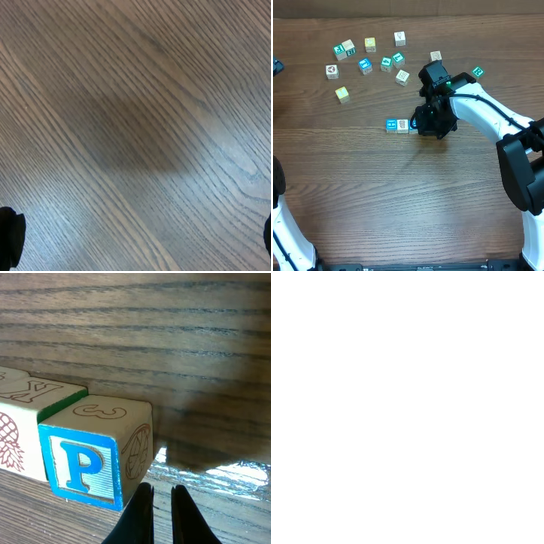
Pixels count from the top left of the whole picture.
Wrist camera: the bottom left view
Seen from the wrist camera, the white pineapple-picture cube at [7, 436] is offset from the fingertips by 5.8 cm to the left.
